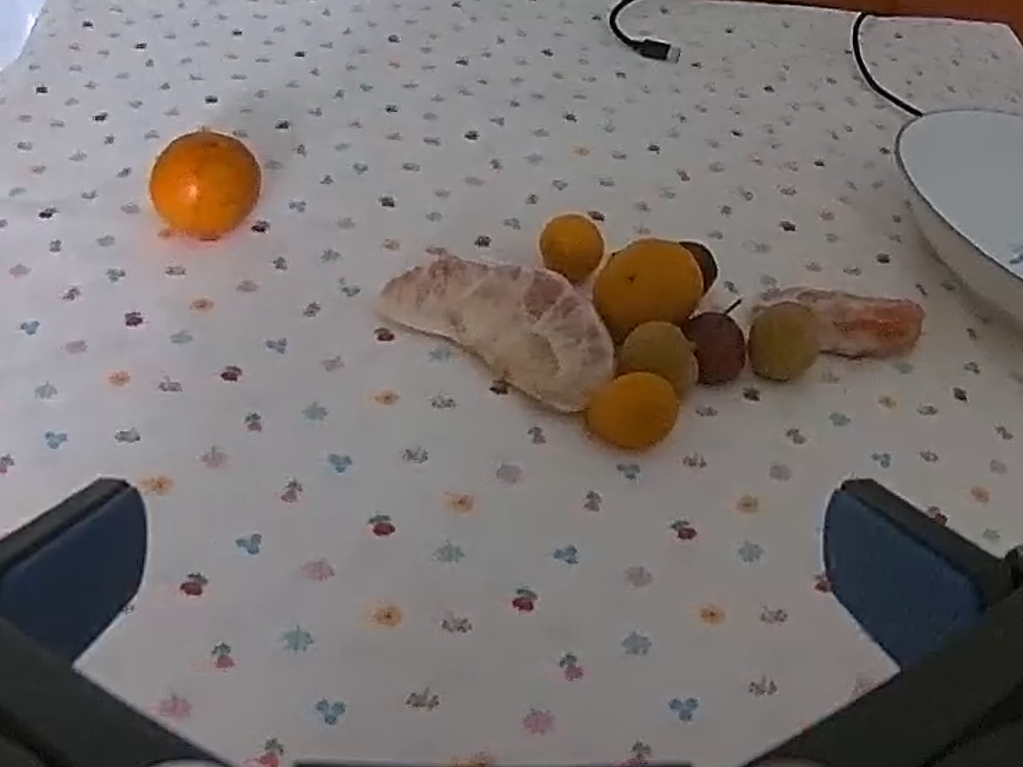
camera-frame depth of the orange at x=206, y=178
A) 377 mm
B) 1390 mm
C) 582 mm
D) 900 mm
A
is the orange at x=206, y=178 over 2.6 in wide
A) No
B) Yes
A
